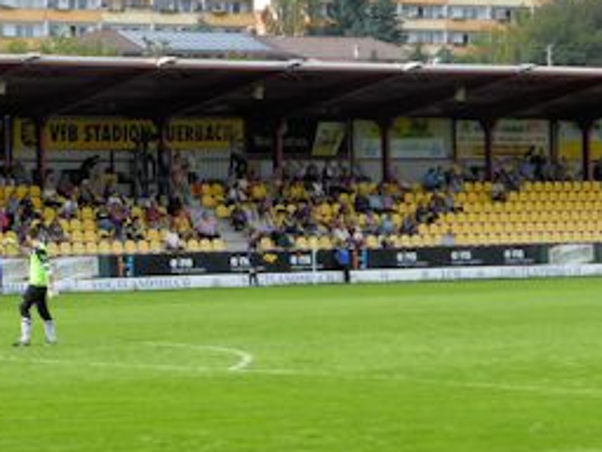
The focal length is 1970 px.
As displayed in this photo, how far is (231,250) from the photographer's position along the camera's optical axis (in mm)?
64710

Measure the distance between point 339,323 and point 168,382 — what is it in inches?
537

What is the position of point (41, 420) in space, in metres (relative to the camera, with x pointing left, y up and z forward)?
(2.69, -2.01, 20.34)

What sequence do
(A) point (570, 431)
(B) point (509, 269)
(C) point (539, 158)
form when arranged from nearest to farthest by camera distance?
1. (A) point (570, 431)
2. (B) point (509, 269)
3. (C) point (539, 158)

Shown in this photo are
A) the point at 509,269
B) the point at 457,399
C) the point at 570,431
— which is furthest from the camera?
the point at 509,269

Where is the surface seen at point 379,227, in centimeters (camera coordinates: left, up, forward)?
(-278, -4, 7045)

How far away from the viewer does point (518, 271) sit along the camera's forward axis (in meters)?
68.7

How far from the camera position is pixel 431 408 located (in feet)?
69.8

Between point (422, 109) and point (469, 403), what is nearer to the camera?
point (469, 403)

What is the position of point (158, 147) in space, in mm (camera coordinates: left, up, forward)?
(5183, 2877, 71889)

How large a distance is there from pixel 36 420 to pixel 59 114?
166 feet

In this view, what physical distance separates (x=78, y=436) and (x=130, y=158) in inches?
2098

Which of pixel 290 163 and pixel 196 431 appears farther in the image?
pixel 290 163

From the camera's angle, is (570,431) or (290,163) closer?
(570,431)

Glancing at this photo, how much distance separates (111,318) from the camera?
41.8 metres

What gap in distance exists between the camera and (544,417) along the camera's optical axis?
66.4 ft

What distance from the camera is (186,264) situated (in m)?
62.8

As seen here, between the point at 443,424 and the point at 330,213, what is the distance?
51.6 meters

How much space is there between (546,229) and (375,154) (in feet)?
26.7

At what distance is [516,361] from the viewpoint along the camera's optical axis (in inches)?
1106

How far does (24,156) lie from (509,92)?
1850 centimetres

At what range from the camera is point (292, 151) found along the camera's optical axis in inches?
2994

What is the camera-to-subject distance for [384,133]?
77140mm
